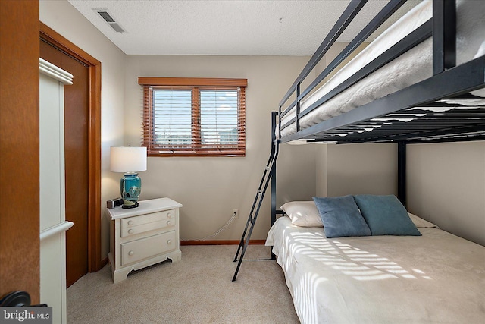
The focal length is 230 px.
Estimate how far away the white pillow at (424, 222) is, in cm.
211.2
